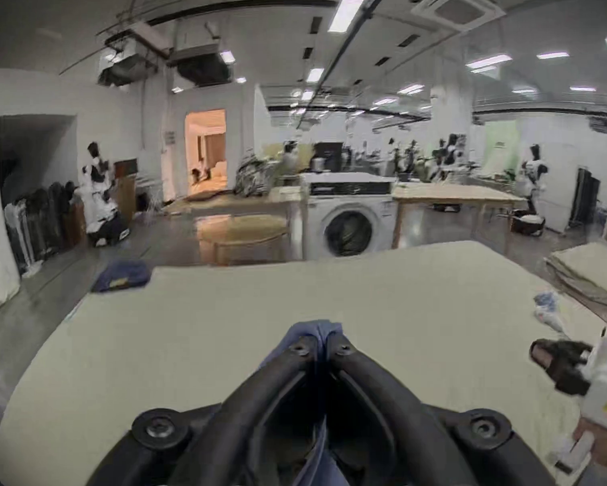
I'd like to know the distance between pixel (447, 52) and pixel (371, 46). [metres]
Answer:
2.89 meters
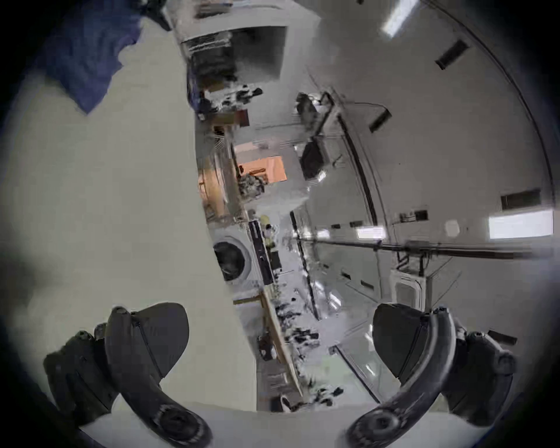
I'd like to know the distance between pixel (361, 188) and pixel (206, 300). [metres]
Answer:
7.04 meters
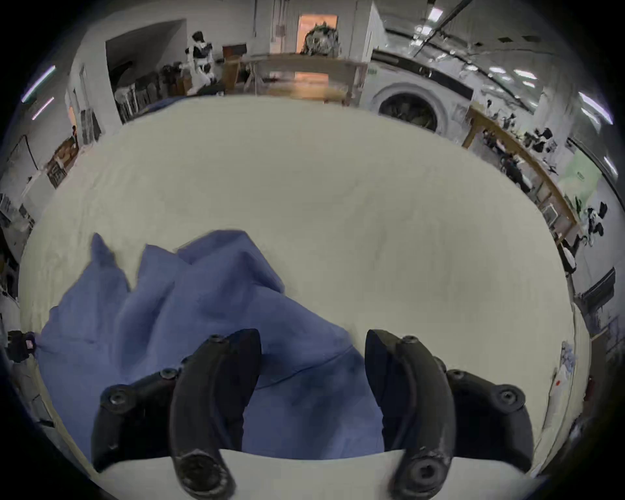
I'd like to know the distance between pixel (392, 147) and pixel (172, 158). [metres]
Answer:
0.42 meters
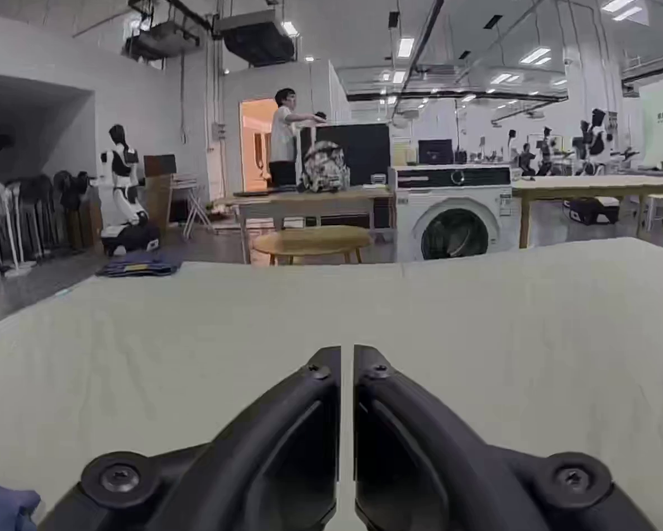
I'd like to know the distance between pixel (84, 189) and pixel (329, 204). [metres]
Answer:
3.85 meters
